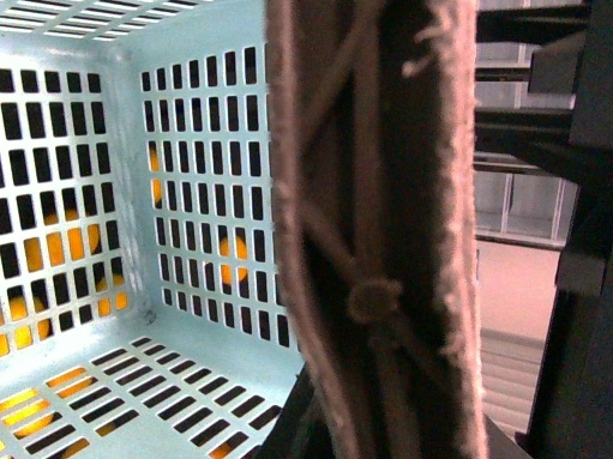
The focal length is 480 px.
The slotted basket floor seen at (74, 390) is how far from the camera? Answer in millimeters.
About 298 mm.
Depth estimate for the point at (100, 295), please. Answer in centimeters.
Estimated at 33.5 cm.
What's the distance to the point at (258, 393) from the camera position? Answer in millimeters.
It's roughly 297 mm from the lens.
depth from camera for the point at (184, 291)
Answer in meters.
That's 0.342 m.
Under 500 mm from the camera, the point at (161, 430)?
Yes.
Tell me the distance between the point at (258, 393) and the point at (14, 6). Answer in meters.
The distance is about 0.245 m.
